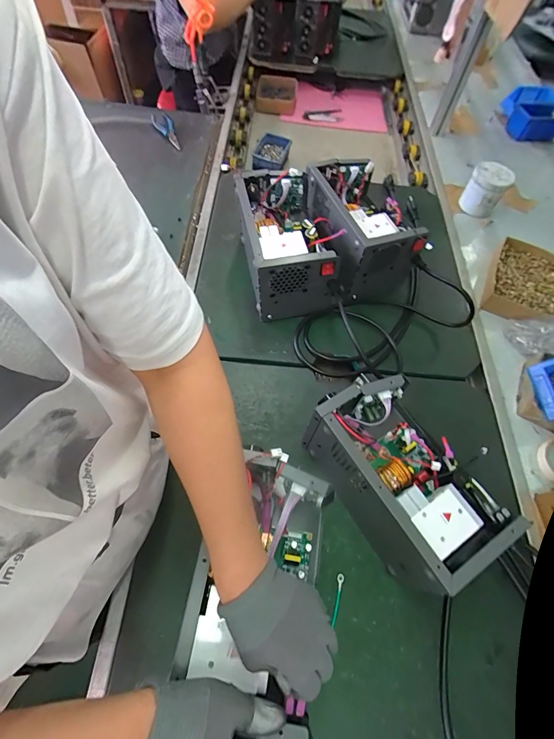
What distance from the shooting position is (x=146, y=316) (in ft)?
0.842

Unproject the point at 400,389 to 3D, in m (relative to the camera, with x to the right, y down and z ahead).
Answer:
(0.179, 0.029, 0.510)

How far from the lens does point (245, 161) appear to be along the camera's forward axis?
1.015 metres

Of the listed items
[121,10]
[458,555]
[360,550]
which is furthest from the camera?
[121,10]

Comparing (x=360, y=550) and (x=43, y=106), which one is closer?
(x=43, y=106)

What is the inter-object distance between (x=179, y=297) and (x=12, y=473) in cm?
15.9

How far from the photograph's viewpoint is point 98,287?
229 mm

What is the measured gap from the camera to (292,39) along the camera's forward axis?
3.905ft

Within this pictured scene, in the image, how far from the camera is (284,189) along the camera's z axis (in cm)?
70.2

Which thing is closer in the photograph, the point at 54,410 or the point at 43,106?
the point at 43,106

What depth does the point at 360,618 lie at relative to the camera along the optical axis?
48.9cm

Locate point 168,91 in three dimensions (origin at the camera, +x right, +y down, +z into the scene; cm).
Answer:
(-42.8, -109.4, 138.2)

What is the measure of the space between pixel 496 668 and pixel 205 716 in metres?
0.424

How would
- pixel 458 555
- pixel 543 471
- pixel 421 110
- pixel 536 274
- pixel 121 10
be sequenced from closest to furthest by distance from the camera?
pixel 458 555 → pixel 543 471 → pixel 536 274 → pixel 421 110 → pixel 121 10

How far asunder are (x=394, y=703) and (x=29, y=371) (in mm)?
571

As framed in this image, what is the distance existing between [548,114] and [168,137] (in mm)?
1214

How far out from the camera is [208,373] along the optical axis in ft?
0.991

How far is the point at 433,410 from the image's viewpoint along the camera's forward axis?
68.4 cm

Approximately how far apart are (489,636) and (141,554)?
1.649ft

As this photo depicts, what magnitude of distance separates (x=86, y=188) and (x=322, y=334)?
21.43 inches

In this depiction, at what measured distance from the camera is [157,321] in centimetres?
26.4

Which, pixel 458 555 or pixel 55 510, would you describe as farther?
pixel 458 555

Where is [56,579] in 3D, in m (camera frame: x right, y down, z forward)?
(-0.164, 0.156, 0.261)
